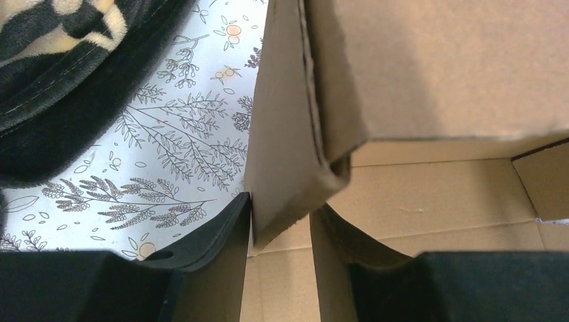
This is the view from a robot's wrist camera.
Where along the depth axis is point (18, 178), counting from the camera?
roughly 184 mm
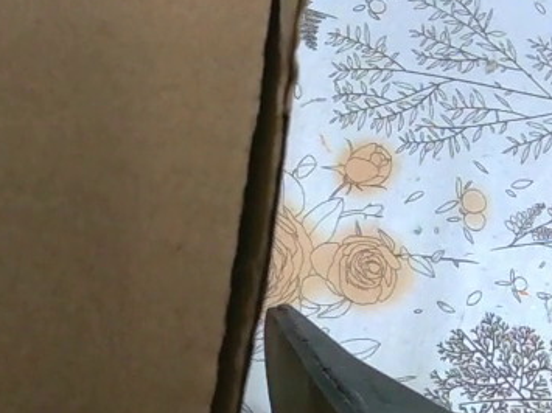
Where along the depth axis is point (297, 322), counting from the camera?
roughly 131 mm
